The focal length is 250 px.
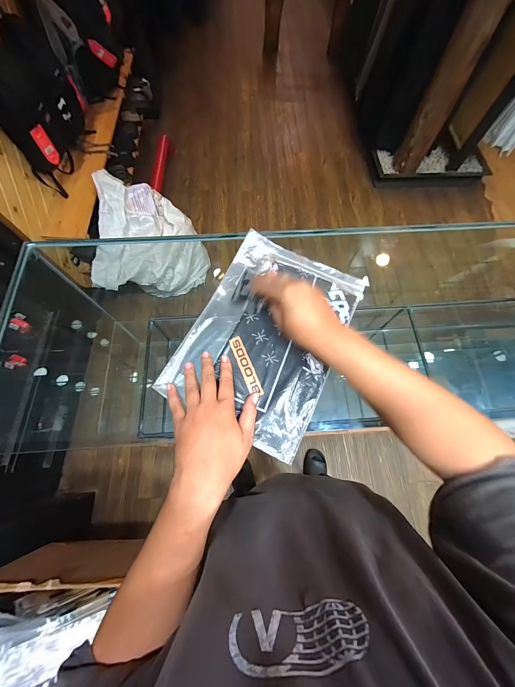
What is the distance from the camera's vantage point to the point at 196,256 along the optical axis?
5.821 ft

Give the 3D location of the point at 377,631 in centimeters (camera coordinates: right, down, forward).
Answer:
(9.4, 22.4, 19.7)

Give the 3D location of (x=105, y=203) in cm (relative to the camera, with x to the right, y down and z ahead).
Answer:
(-84.9, -78.1, 141.1)

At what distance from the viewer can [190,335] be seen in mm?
442

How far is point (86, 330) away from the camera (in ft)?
5.23

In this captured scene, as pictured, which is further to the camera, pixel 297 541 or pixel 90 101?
pixel 90 101

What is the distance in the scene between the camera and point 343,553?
26.9 centimetres

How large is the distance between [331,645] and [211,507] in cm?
15.5

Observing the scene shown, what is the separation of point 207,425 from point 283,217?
89.42 inches

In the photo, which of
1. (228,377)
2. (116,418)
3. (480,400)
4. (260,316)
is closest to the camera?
(228,377)

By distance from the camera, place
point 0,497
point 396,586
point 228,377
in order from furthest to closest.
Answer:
point 0,497 > point 228,377 > point 396,586

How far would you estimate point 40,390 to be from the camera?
130.4 cm

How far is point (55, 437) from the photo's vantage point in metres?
1.41

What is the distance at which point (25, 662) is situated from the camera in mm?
562

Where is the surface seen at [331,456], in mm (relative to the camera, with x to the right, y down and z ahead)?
(446, 679, 1512)

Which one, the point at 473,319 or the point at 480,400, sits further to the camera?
the point at 473,319

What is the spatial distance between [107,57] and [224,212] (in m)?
1.09

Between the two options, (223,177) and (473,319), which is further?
(223,177)

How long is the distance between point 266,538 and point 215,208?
7.976ft

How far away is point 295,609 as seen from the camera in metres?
0.24

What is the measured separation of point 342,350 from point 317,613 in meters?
0.27

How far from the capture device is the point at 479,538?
244mm

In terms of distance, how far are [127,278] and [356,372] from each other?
1521mm
